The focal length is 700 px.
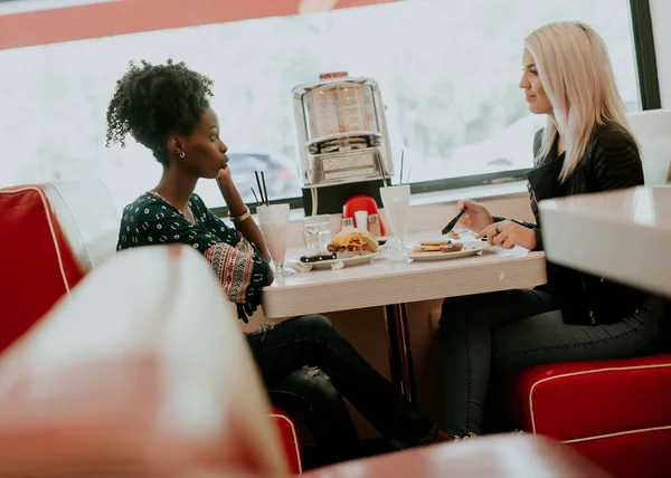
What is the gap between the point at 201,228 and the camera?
1969 mm

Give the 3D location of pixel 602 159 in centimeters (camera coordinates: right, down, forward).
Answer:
(70, -21, 184)

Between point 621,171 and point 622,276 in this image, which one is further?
point 621,171

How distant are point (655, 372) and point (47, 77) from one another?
2621 mm

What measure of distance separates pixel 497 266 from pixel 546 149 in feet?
2.65

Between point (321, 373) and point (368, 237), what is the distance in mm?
382

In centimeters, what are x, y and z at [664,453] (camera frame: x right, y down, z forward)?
(80, 52, 169)

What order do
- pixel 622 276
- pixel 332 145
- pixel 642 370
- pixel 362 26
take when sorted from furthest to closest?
1. pixel 362 26
2. pixel 332 145
3. pixel 642 370
4. pixel 622 276

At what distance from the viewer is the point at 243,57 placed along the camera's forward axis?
9.79 ft

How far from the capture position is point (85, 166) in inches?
120

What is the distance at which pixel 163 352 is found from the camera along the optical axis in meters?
0.26

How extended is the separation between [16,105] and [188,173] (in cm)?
147

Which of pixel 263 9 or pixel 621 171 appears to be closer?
pixel 621 171

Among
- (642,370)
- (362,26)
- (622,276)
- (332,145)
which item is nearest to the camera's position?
(622,276)

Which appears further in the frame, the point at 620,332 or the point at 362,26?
the point at 362,26

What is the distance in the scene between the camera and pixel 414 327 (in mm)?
2707

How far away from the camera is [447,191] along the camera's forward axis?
3016mm

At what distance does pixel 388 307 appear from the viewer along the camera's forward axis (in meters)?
2.16

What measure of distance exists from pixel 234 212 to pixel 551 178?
39.1 inches

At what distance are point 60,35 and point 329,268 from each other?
185cm

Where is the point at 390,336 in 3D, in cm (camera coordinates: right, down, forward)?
(17, 30, 215)

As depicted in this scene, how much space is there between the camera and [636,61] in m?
3.04

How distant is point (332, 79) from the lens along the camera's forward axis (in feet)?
8.32
